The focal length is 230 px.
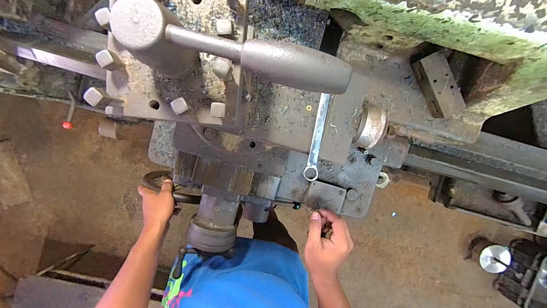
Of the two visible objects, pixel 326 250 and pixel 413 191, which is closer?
pixel 326 250

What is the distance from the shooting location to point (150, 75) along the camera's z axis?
243 millimetres

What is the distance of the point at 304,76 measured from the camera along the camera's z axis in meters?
0.16

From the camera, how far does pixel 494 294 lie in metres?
1.39

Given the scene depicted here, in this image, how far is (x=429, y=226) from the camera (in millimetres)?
1419

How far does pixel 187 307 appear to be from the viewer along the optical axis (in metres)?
0.42

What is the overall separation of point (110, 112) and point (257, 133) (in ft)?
0.62

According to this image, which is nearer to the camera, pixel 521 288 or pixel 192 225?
pixel 192 225

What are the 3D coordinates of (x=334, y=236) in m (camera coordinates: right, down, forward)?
(0.107, 0.144, 0.407)

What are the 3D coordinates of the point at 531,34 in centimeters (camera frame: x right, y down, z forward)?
(28.9, -13.4, 26.0)

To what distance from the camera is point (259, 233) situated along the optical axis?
3.109 feet

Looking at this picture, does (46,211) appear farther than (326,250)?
Yes

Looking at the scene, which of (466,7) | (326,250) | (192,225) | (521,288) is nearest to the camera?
(466,7)

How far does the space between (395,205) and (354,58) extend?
125.1 cm

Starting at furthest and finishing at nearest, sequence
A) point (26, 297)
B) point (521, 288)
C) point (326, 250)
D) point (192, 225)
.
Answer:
point (521, 288), point (26, 297), point (192, 225), point (326, 250)

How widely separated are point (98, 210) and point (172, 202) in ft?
4.43

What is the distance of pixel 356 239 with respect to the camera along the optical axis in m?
1.45

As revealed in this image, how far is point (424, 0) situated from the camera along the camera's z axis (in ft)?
0.84

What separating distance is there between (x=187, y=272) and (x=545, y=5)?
0.75 meters

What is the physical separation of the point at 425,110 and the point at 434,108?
0.58 inches

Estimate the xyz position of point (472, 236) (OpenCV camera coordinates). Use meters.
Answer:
(1.177, 0.490, 1.374)

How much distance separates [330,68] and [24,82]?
3.042 feet

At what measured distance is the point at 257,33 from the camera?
15.90 inches
